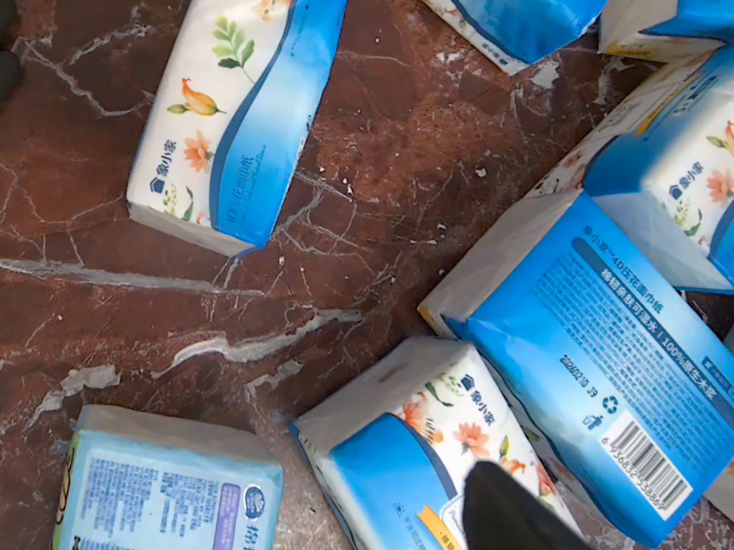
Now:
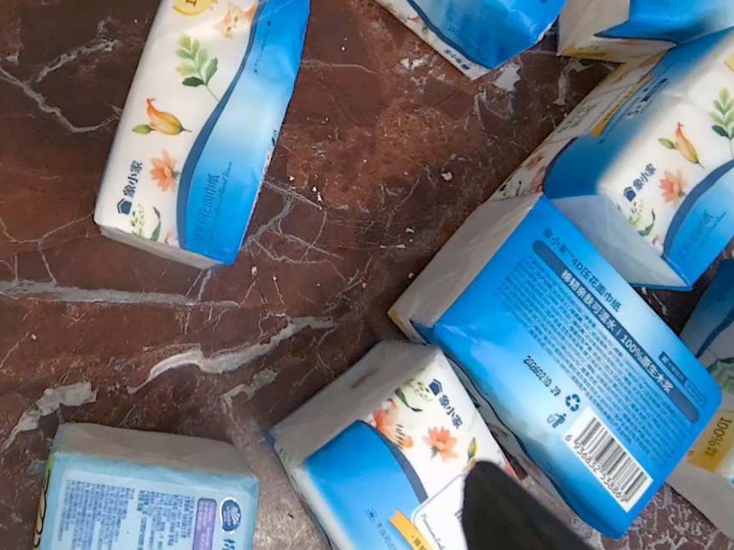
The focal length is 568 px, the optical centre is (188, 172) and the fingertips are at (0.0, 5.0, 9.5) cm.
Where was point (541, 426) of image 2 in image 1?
[576, 428]
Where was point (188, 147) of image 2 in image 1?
[222, 128]
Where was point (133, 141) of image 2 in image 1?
[167, 121]
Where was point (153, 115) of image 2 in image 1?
[188, 95]
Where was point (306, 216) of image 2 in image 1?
[336, 208]
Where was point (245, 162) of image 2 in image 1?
[279, 145]
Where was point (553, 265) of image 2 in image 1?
[592, 263]
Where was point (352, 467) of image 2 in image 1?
[380, 459]
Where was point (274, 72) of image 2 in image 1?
[310, 56]
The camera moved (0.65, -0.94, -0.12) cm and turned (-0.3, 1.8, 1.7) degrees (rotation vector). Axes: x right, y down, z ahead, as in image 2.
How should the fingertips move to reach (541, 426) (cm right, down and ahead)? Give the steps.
Match in image 1: (576, 428)
Lens distortion: small
With the camera's turn undone = (576, 428) rotated by (0.3, -1.8, -1.7) degrees = (557, 408)
Disparity in y = 408 - 426 = -18 px
Pixels from centre = 408 - 172 = 236 px
Depth = (focal length × move down - pixels from centre × move ahead) / disparity = (568 × (-0.94) - 236 × (-0.12)) / (-18) = (-533.92 - (-28.32)) / (-18) = -505.6 / (-18) = 28.1 cm
Right of the camera ≈ 17.5 cm
Down from the camera ≈ 11.8 cm
Offset = (right, down, depth) - fingertips = (17.5, 11.8, 28.1) - (0.0, 5.0, 9.5) = (17.5, 6.8, 18.6) cm
Is that point where the fingertips would close? no
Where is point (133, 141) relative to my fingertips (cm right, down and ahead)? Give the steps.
Match in image 1: (167, 121)
Lens distortion: small
With the camera's turn undone = (167, 121) rotated by (0.3, -1.8, -1.7) degrees = (148, 119)
Disparity in y = 119 - 141 = -22 px
Pixels from centre = 119 - 172 = -53 px
Depth = (focal length × move down - pixels from centre × move ahead) / disparity = (568 × (-0.94) - (-53) × (-0.12)) / (-22) = (-533.92 - 6.36) / (-22) = -540.28 / (-22) = 24.6 cm
Right of the camera = (x - centre x) × depth / focal length = (133 - 188) × 24.6 / 568 = -2.4 cm
Down from the camera = (y - centre y) × depth / focal length = (141 - 172) × 24.6 / 568 = -1.3 cm
Offset = (right, down, depth) - fingertips = (-2.4, -1.3, 24.6) - (0.0, 5.0, 9.5) = (-2.4, -6.3, 15.1) cm
Is that point where the fingertips would close? no
